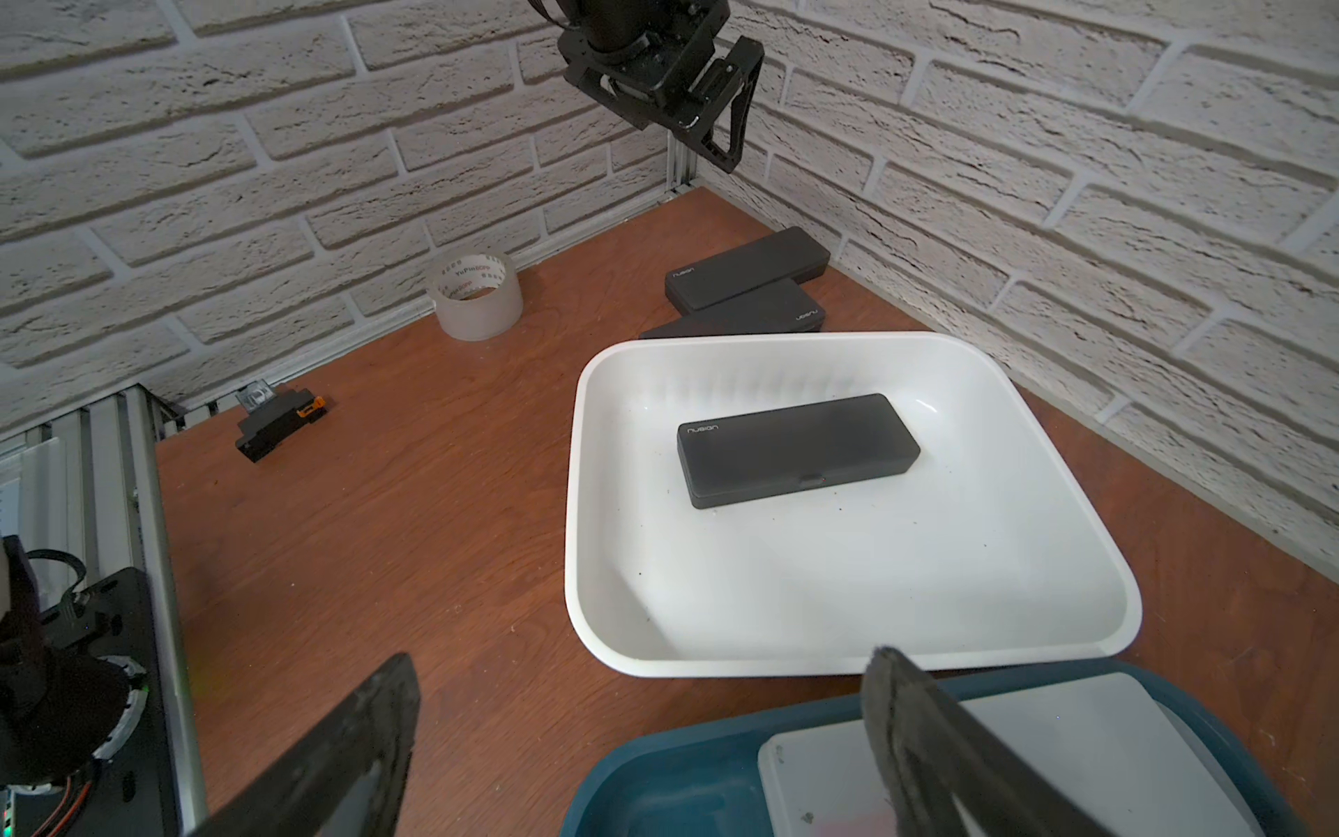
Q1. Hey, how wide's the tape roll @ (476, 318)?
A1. 8.9 cm

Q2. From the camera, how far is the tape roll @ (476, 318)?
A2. 50.2 cm

